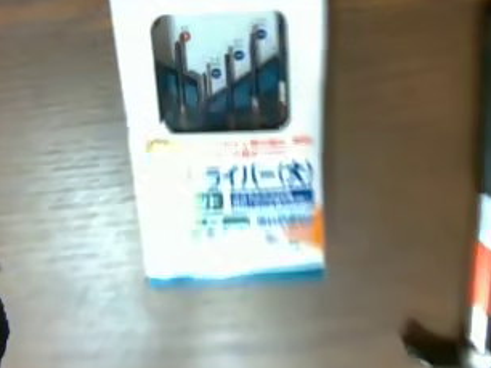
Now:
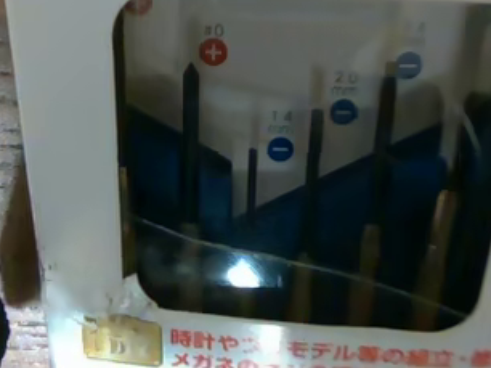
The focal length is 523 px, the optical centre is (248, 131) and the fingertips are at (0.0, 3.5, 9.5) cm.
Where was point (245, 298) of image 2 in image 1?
[206, 126]
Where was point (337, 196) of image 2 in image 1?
[240, 88]
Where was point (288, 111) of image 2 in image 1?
[217, 57]
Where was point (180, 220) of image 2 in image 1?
[179, 103]
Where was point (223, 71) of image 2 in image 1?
[190, 43]
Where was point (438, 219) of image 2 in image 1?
[280, 91]
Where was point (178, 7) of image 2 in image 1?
[172, 21]
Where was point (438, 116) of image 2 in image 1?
[275, 53]
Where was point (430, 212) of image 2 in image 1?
[272, 89]
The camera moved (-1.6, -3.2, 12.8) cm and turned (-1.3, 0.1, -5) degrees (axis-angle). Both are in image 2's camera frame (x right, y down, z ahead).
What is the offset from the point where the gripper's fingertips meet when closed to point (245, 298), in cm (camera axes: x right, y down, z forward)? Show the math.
Same point in image 1: (206, 126)
Lens distortion: small
Without the rotation = (206, 126) rotated by (1.3, -0.1, 5) degrees = (206, 110)
Disparity in y = 110 - 298 = -188 px
Pixels from centre = 110 - 131 = -21 px
Depth = (focal length * move down - pixels from centre * move ahead) / disparity = (523 * (-3.2) - (-21) * 12.8) / (-188) = (-1673.6 - (-268.8)) / (-188) = -1404.8 / (-188) = 7.5 cm
Right of the camera = (x - centre x) * depth / focal length = (245 - 248) * 7.5 / 523 = 0.0 cm
Down from the camera = (y - centre y) * depth / focal length = (298 - 131) * 7.5 / 523 = 2.4 cm
Offset = (right, down, depth) - fingertips = (0.0, 2.4, 7.5) - (0.0, 3.5, 9.5) = (0.0, -1.1, -2.0) cm
Between the fingers? no
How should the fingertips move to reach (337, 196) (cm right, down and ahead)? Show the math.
Same point in image 1: (240, 88)
Lens distortion: small
Without the rotation = (240, 88) rotated by (1.3, -0.1, 5) degrees = (243, 75)
Disparity in y = 75 - 196 = -121 px
Pixels from centre = 75 - 131 = -56 px
Depth = (focal length * move down - pixels from centre * move ahead) / disparity = (523 * (-3.2) - (-56) * 12.8) / (-121) = (-1673.6 - (-716.8)) / (-121) = -956.8 / (-121) = 7.9 cm
Right of the camera = (x - centre x) * depth / focal length = (337 - 248) * 7.9 / 523 = 1.3 cm
Down from the camera = (y - centre y) * depth / focal length = (196 - 131) * 7.9 / 523 = 1.0 cm
Offset = (right, down, depth) - fingertips = (1.3, 1.0, 7.9) - (0.0, 3.5, 9.5) = (1.3, -2.5, -1.6) cm
Between the fingers? no
